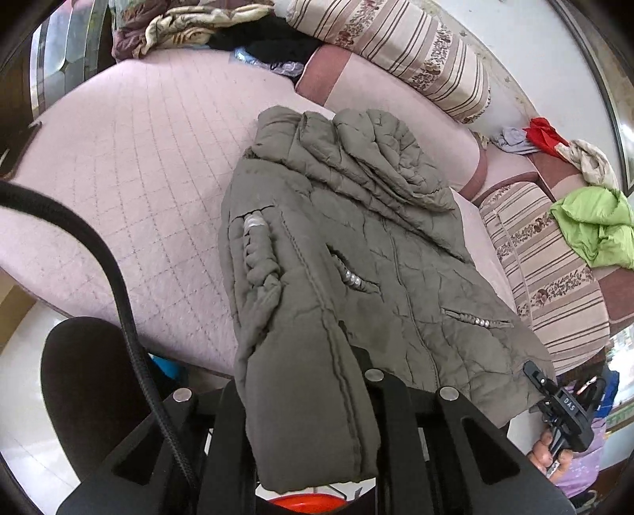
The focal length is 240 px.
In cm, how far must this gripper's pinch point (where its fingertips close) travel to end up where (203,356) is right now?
15.2

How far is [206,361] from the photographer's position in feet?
0.712

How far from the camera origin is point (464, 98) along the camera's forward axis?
1.914 feet

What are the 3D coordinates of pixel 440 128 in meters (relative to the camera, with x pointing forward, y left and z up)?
(0.683, -0.442, 0.484)

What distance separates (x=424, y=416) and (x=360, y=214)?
0.993ft

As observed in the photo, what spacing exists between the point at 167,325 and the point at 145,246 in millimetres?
90

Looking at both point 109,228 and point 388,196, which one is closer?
point 109,228

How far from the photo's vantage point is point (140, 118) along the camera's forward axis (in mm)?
288

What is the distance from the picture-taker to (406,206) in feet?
1.219

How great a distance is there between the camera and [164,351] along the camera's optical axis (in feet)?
0.646

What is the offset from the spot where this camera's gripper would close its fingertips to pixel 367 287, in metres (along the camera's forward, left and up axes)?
(0.120, -0.054, 0.011)

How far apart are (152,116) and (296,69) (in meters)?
0.527

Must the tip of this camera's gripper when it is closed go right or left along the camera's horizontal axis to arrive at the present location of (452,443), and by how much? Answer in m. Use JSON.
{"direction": "right", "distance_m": 0.038}

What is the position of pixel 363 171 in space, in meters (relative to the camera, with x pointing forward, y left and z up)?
(0.344, -0.072, 0.140)

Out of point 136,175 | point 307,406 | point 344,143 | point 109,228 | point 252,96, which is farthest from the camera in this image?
point 252,96

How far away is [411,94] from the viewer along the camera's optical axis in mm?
631

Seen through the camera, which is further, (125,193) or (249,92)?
(249,92)

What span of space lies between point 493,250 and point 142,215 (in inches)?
39.78

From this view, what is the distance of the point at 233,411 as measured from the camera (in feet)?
0.209

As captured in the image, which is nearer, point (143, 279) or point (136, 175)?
point (143, 279)

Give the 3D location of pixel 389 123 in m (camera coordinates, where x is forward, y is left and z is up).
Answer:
(0.405, -0.144, 0.277)

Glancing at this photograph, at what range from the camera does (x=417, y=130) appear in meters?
0.686

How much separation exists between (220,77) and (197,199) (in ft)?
1.463

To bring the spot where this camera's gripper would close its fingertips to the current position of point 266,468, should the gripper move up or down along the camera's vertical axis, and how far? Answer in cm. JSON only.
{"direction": "down", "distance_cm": 2.0}

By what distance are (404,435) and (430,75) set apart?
91.4cm

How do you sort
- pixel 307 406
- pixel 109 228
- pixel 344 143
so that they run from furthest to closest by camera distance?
pixel 344 143 → pixel 109 228 → pixel 307 406

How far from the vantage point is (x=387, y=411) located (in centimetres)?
6.4
